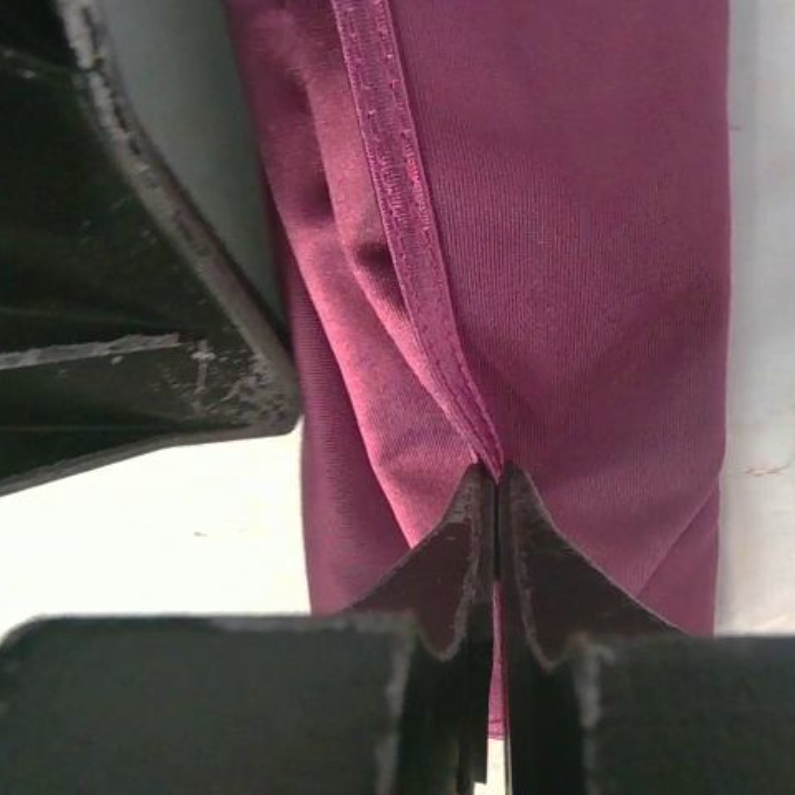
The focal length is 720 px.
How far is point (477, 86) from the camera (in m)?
0.126
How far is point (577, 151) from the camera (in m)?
0.133
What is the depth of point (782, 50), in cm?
13.4
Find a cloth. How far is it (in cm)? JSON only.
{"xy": [491, 133], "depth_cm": 12.8}
